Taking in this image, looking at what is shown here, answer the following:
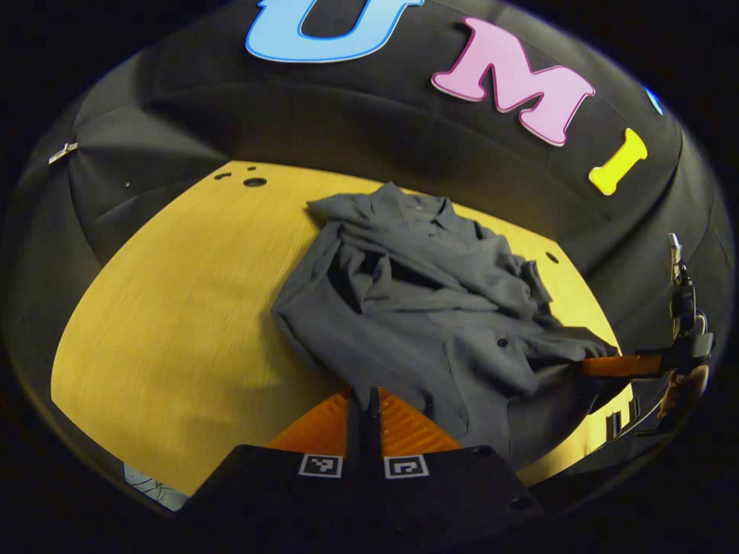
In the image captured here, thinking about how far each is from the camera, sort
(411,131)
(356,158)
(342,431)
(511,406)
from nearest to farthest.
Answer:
(342,431)
(511,406)
(411,131)
(356,158)

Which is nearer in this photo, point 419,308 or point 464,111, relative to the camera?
point 419,308

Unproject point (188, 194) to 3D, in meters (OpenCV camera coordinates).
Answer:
(-0.392, -0.209, 0.404)

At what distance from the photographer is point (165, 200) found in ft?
1.567

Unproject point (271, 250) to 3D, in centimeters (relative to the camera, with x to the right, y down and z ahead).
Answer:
(-14.4, -4.5, 33.9)

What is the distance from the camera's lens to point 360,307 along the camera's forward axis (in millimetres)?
276

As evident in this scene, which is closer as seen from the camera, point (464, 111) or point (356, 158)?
point (464, 111)

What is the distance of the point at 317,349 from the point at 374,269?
13.4cm

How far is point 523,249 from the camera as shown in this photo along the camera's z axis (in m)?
0.572

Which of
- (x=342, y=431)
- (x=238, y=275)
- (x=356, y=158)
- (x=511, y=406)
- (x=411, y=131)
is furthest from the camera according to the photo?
(x=356, y=158)

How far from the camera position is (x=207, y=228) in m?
0.342

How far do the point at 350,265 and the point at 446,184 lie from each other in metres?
0.442

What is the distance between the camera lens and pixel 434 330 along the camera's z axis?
27.8cm

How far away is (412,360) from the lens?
0.814 feet

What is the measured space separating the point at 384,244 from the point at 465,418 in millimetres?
255

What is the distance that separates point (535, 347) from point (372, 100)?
571mm

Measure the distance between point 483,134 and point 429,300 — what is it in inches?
17.51

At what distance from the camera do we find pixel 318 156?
20.97 inches

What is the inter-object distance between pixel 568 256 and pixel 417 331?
84.9 centimetres

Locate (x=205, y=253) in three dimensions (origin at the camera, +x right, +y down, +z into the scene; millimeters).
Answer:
(-240, -41, 302)

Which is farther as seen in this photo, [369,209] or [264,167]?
[264,167]

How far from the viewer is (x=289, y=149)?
0.512 metres

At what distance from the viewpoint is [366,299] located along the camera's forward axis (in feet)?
0.935
